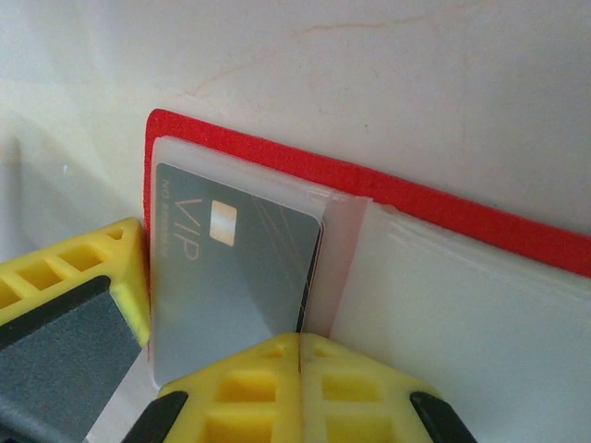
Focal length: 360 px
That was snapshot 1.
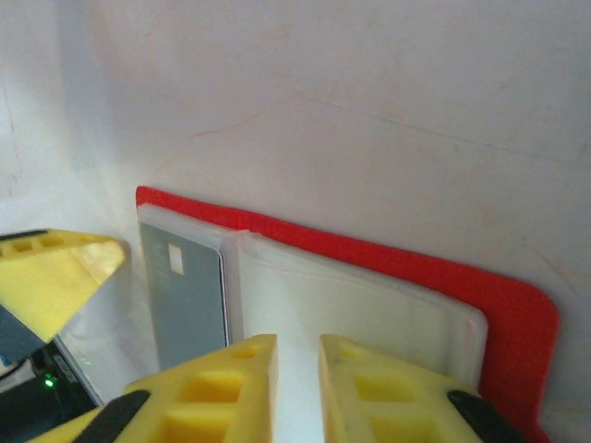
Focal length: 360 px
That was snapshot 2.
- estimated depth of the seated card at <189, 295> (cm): 14.4
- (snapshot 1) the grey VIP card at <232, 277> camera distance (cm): 10.3
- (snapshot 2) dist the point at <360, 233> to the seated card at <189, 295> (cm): 8.1
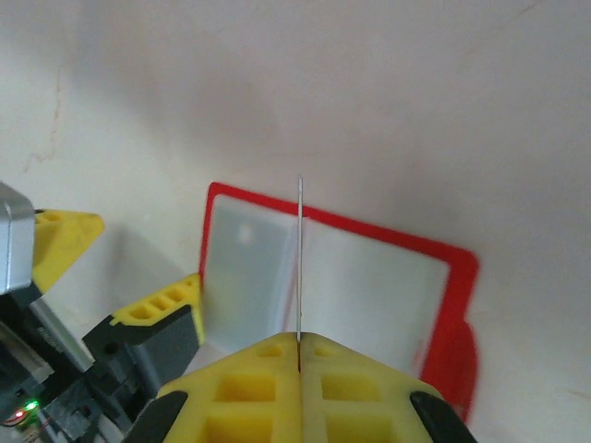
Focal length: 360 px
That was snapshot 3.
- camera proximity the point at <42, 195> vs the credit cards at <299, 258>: credit cards at <299, 258>
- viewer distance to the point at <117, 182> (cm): 29.1
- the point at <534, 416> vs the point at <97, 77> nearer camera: point at <534, 416>
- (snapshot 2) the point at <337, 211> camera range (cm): 9.7
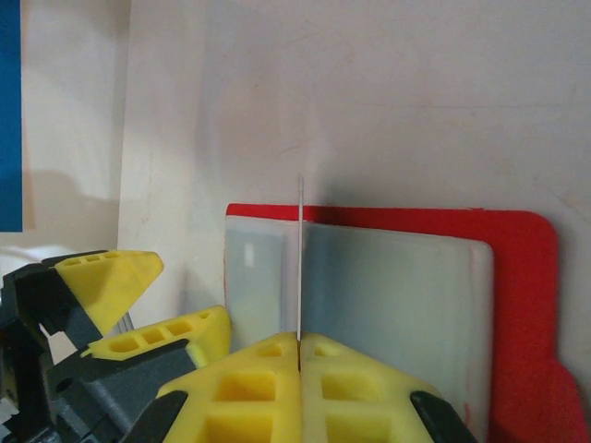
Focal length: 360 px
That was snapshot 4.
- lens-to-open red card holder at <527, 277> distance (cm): 7.6
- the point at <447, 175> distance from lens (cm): 9.3
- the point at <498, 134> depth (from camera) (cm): 8.3
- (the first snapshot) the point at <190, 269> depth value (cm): 11.2
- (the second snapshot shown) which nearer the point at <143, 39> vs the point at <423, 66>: point at <423, 66>
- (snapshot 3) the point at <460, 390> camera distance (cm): 15.6
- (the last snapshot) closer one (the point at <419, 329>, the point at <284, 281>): point at <419, 329>
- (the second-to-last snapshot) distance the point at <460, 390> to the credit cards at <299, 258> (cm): 9.6
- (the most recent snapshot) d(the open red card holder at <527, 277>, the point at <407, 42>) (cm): 7.1
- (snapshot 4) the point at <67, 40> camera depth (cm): 51.1
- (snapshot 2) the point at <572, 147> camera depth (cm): 6.1
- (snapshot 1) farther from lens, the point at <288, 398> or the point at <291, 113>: point at <291, 113>
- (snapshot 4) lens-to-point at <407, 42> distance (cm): 10.4
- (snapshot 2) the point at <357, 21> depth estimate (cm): 8.1
